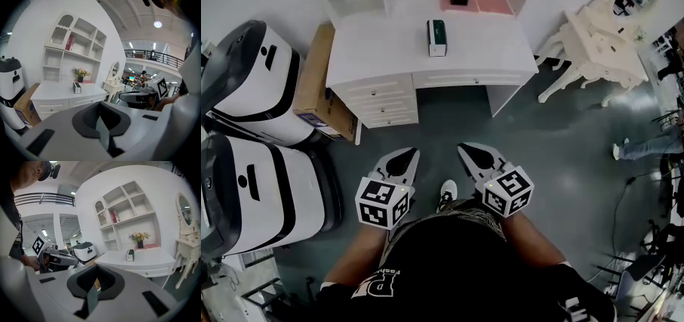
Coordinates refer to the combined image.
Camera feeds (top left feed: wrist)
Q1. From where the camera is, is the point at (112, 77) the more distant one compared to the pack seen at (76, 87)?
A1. Yes.

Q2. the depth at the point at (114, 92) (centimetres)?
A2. 145.6 centimetres.

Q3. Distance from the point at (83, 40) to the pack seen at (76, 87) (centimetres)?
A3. 86.7 centimetres.

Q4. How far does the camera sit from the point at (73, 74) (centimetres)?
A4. 94.5 centimetres.

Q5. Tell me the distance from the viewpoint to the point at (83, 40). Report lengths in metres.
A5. 0.726 metres.

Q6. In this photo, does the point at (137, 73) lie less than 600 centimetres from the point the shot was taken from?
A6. Yes.

